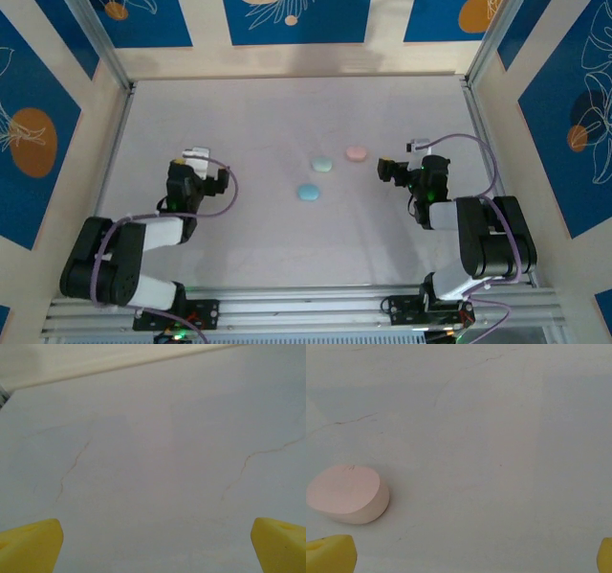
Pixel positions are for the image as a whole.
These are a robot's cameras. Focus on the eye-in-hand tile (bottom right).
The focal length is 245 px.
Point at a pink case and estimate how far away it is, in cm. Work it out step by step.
Pixel: (348, 493)
Edge pixels: (308, 486), (389, 500)
Apparent size = √((389 − 308)² + (500 − 486)²) = 82 px
Actual size ≈ 6.1 cm
Distance = focal length × actual size / apparent size = 245 × 6.1 / 82 = 18.2 cm
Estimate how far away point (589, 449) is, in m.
0.195
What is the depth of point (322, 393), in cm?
30.5
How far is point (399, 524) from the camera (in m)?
0.177
